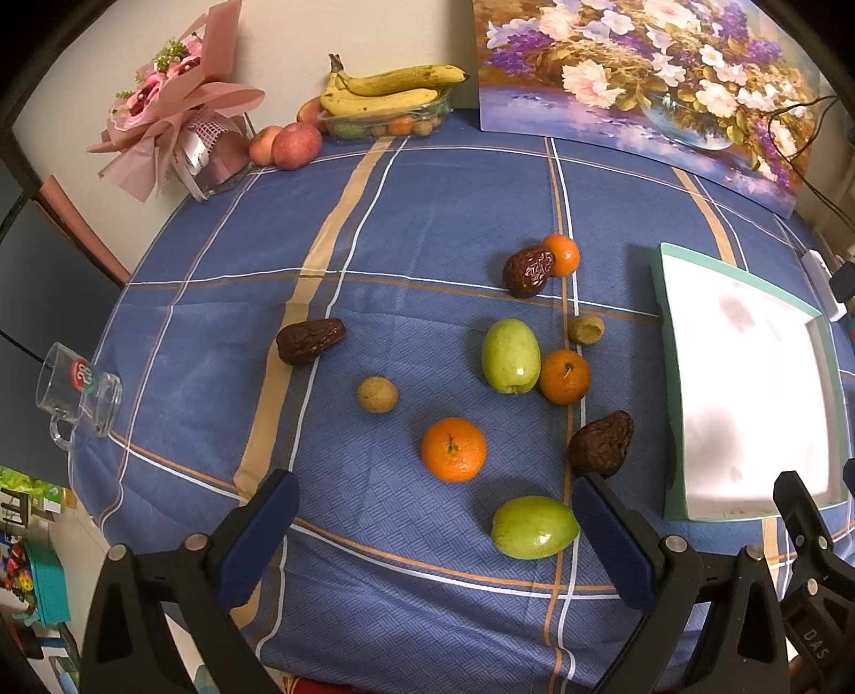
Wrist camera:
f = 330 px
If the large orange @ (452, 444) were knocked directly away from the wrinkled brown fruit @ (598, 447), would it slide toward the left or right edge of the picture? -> left
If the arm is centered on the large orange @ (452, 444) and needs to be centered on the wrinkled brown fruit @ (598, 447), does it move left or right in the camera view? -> right
